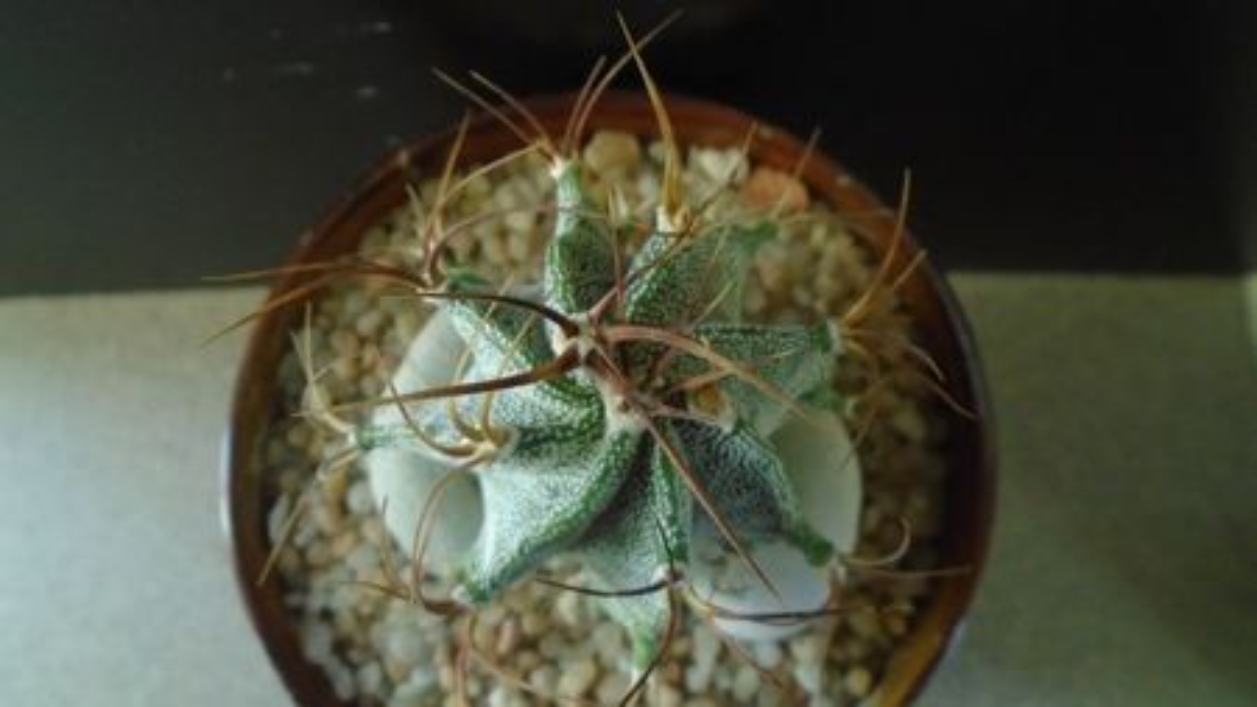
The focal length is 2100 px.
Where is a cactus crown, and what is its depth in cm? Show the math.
Location: (601, 403)
Opposite edges: (389, 509), (831, 325)
Size in the image = √((831 - 389)² + (509 - 325)²) = 479 px
True size ≈ 6.0 cm
Depth = focal length · true size / size in the image = 2100 · 6.0 / 479 = 26.3 cm
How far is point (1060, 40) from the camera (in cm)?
33.9
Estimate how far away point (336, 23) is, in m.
0.337
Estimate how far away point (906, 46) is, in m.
0.342
